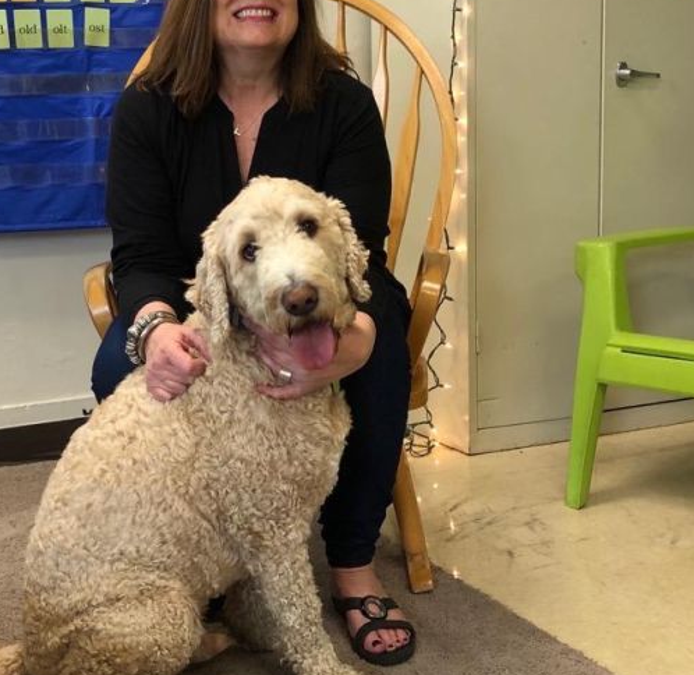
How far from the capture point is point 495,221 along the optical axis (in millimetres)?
2687

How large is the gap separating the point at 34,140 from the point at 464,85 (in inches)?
43.6

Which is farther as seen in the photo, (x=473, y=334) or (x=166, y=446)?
(x=473, y=334)

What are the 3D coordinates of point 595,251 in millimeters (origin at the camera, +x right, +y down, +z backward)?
(578, -199, -2369)

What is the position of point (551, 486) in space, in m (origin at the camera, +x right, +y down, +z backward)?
(0.50, 0.36, -2.52)

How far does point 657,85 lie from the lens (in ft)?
9.11

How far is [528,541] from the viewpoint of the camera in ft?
7.19

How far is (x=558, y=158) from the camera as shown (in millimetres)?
2718

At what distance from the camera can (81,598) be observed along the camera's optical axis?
1.43 metres

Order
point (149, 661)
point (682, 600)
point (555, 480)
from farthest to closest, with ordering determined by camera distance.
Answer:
point (555, 480) > point (682, 600) > point (149, 661)

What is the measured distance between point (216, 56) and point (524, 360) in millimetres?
1312

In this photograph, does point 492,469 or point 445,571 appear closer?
point 445,571

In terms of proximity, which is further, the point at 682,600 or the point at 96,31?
the point at 96,31

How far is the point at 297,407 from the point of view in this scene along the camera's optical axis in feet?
4.94

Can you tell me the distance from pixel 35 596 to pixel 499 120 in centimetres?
170

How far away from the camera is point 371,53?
296cm

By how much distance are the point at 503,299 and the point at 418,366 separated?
85 centimetres

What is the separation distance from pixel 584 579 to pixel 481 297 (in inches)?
35.8

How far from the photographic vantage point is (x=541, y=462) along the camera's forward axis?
2.70m

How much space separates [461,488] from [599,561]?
50 centimetres

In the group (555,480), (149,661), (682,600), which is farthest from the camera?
(555,480)

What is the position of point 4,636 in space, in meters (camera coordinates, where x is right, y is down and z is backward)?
(-0.58, 0.51, -1.84)

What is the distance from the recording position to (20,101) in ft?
8.72
